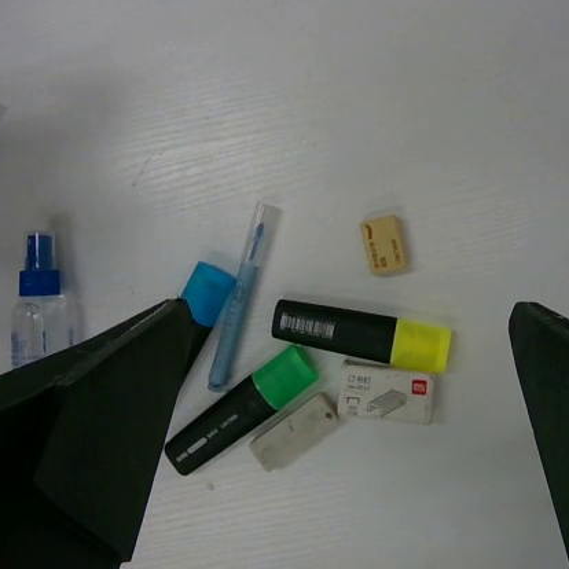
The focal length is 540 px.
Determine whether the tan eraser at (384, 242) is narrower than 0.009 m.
no
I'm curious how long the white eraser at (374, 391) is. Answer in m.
about 0.052 m
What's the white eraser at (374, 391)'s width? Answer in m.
about 0.028 m
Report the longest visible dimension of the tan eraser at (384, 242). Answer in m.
about 0.033 m
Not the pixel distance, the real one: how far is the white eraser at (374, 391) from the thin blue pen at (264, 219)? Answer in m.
about 0.122 m
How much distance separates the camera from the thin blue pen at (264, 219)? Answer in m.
about 0.335 m
